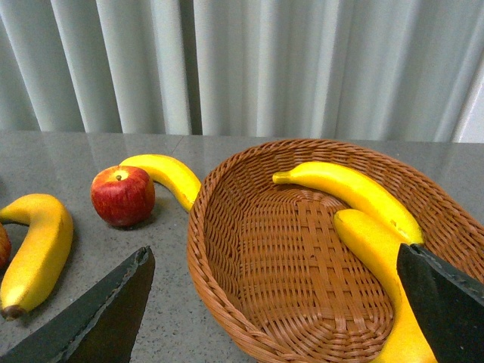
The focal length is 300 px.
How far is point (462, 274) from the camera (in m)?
0.08
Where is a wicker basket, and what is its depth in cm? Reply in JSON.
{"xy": [276, 277], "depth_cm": 28.7}
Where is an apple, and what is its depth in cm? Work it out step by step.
Location: (122, 188)
Edges: (91, 196), (154, 196)
Apparent size = 154 - 91 = 63 px
True size: about 7.1 cm
Distance from the camera = focal length * true size / apparent size = 300 * 7.1 / 63 = 33.8 cm
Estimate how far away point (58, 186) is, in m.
0.45
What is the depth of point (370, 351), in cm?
22.4
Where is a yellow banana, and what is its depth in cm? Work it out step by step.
Location: (349, 184)
Edges: (294, 167), (415, 220)
Apparent size = sqrt((415 - 294)^2 + (220 - 167)^2) = 132 px
True size: about 16.0 cm
Distance from the camera = focal length * true size / apparent size = 300 * 16.0 / 132 = 36.4 cm
